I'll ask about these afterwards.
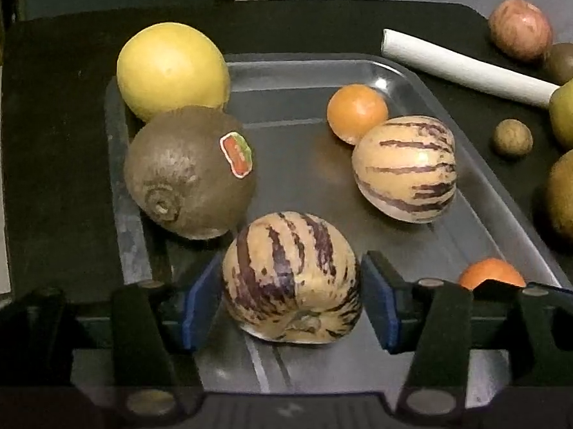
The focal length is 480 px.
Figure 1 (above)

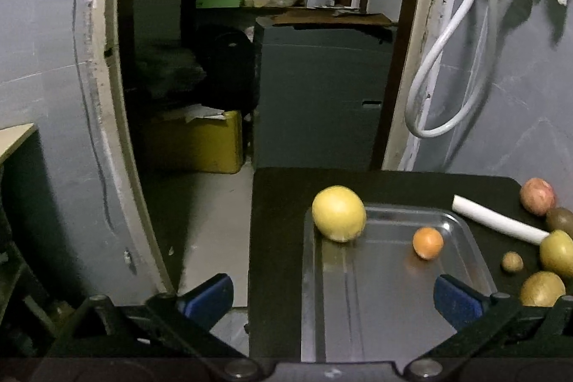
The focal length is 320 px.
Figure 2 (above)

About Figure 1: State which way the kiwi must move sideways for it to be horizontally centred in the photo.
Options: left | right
right
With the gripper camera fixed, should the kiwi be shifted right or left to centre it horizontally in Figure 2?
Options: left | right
left
